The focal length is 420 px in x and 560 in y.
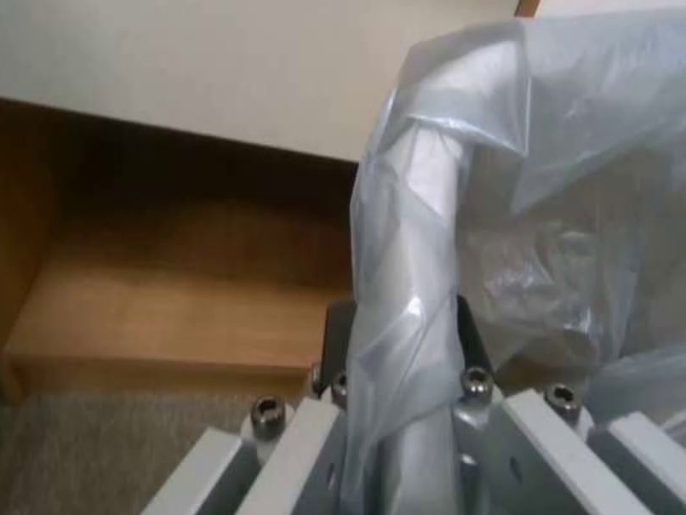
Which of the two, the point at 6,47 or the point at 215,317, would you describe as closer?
the point at 6,47

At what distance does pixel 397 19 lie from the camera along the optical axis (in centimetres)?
26.4

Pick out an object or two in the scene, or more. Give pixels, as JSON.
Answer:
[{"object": "cream trash can", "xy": [427, 193]}]

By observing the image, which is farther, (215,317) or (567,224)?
(215,317)

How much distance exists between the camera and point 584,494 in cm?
6.6

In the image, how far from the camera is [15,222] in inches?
15.56

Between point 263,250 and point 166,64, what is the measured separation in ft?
0.904

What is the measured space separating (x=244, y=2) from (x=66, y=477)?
375mm

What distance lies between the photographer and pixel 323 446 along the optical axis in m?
0.085

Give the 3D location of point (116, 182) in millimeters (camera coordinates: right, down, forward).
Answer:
(-284, -70, 525)

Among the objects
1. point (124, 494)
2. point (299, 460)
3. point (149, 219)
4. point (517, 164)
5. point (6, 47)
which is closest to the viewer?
point (299, 460)

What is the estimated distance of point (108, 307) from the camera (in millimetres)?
435

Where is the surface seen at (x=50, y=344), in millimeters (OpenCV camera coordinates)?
(-279, 62, 401)

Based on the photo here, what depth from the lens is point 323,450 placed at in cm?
8.5

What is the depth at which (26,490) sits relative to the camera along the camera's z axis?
15.35 inches

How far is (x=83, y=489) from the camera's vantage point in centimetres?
40.0

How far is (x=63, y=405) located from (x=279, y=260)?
10.08 inches

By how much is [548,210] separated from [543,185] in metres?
0.022
